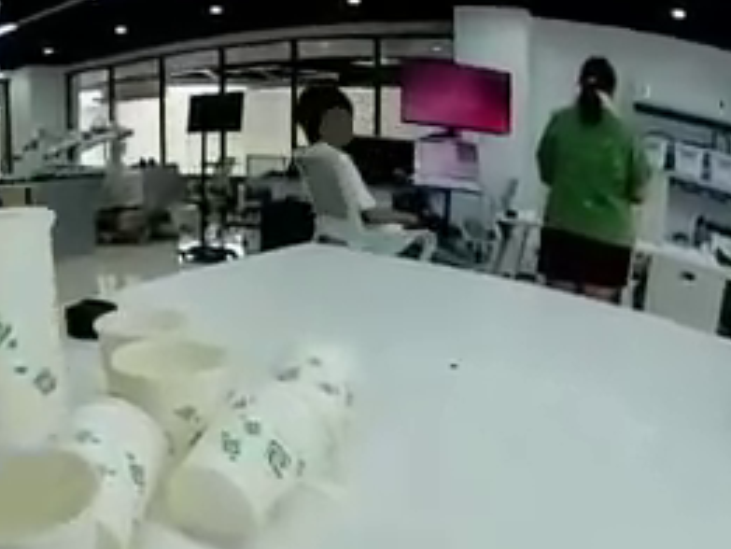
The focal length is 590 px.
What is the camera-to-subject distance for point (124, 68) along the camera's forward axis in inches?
175.38

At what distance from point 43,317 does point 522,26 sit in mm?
4589

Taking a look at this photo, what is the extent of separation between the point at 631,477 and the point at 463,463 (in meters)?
0.128

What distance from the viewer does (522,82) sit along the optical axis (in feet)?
13.716

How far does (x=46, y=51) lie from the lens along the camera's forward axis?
4.297 m

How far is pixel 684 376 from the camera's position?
21.67 inches

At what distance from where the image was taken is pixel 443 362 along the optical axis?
1.658ft

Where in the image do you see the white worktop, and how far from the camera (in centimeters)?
(547, 516), 31.7 centimeters

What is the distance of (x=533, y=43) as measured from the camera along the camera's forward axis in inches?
164.43

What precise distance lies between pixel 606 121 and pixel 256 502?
2001 mm

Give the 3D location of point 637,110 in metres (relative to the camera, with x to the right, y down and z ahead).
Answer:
(2.100, -1.250, 3.998)

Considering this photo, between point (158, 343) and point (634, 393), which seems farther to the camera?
point (634, 393)

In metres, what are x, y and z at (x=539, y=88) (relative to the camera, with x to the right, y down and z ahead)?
(1.379, -1.407, 4.219)

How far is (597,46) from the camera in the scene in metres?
4.056

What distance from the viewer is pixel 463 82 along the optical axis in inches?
148.52

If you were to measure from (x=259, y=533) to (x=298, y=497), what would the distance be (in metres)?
0.038

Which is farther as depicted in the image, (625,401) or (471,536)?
(625,401)

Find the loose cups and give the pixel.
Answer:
(183, 429)

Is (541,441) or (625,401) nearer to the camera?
(541,441)
